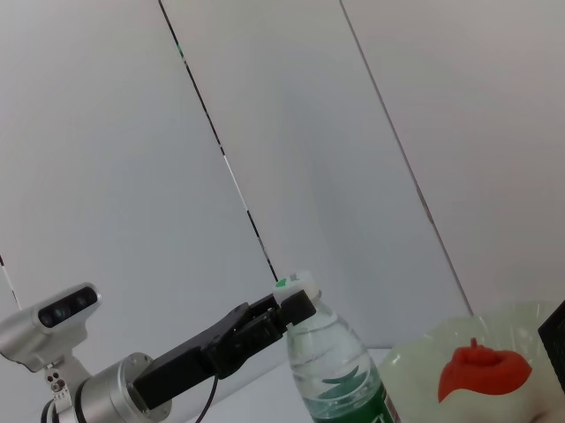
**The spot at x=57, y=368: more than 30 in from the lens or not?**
No.

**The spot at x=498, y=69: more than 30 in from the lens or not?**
No.

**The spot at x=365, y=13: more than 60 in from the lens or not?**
No.

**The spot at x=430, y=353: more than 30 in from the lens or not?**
No.

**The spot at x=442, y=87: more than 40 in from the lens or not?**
No.

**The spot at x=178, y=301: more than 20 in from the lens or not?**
Yes.

